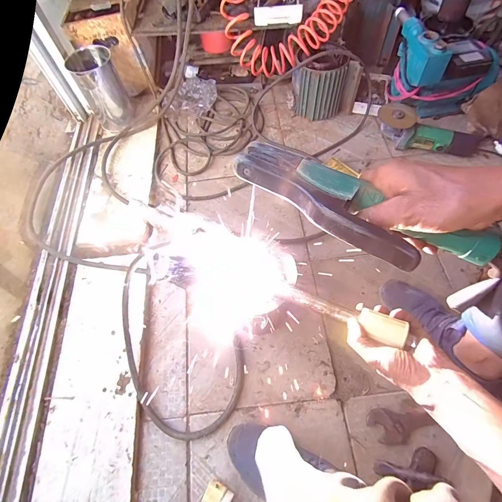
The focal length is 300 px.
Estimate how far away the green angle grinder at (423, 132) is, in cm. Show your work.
Endpoints: (377, 113), (475, 153)
True size ≈ 28.5 cm
Apparent size = √((475 − 377)² + (153 − 113)²) = 106 px
Depth = focal length × true size ÷ apparent size = 300 × 28.5 ÷ 106 = 80.7 cm
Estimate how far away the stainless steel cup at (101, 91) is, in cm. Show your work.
Endpoints: (79, 48), (128, 124)
True size ≈ 27.0 cm
Apparent size = √((128 − 79)² + (124 − 48)²) = 90 px
Depth = focal length × true size ÷ apparent size = 300 × 27.0 ÷ 90 = 90.0 cm
